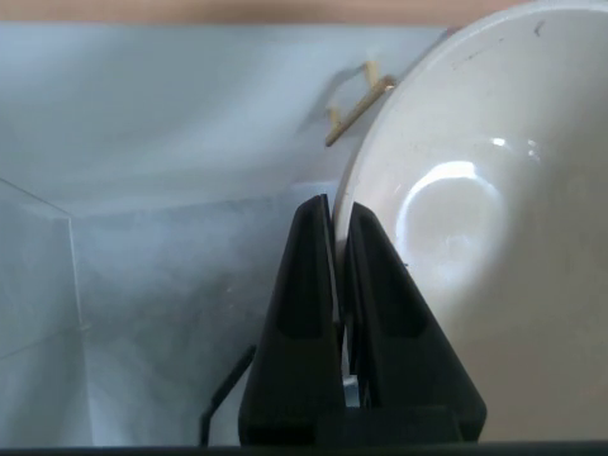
- measured depth of the spot at (138, 417): 90.8 cm.
- 3D distance between the spot at (122, 313) and the spot at (226, 436): 35.6 cm.
- the spot at (71, 312) depth value: 82.6 cm.
- closer one (the spot at (226, 436), the spot at (205, 322)): The spot at (226, 436).
- estimated depth of the spot at (176, 399): 93.1 cm.
- sensor-to-spot at (122, 313) distance: 89.0 cm.
- spatial distance the spot at (176, 399) to the spot at (138, 417): 8.7 cm.
